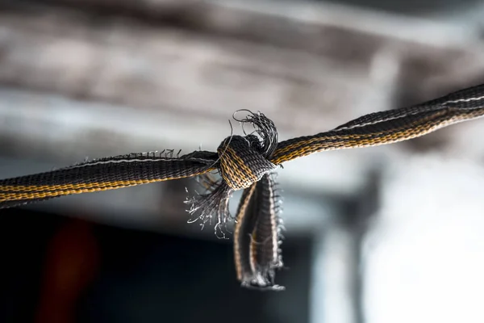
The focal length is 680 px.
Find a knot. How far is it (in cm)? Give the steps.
Position in the image: (235, 168)
Edges: (194, 221), (269, 119)
Size in the image = sqrt((269 - 194)**2 + (221 - 119)**2) = 127 px
Real size ~ 6.0 cm
Depth = focal length * real size / size in the image = 680 * 6.0 / 127 = 32.1 cm
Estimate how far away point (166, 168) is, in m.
0.326
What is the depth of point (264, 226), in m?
0.379
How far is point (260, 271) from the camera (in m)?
0.396
